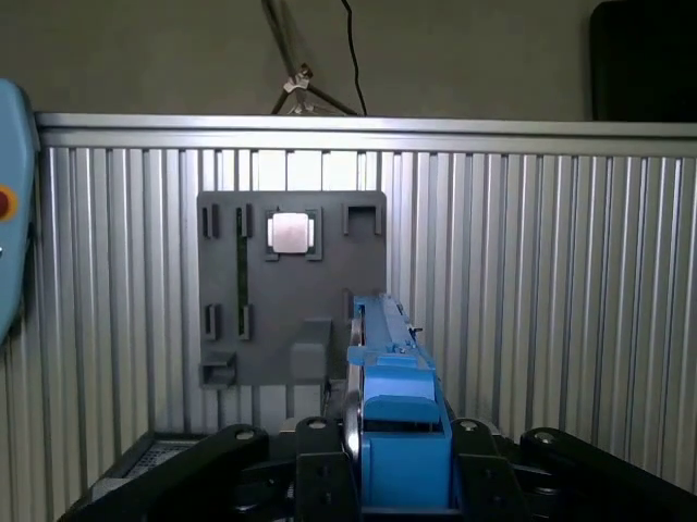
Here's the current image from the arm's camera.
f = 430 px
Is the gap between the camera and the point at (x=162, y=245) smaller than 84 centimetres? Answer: Yes
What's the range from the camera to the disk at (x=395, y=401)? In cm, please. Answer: 11.5
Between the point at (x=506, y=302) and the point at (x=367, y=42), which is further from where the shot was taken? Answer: point at (x=367, y=42)
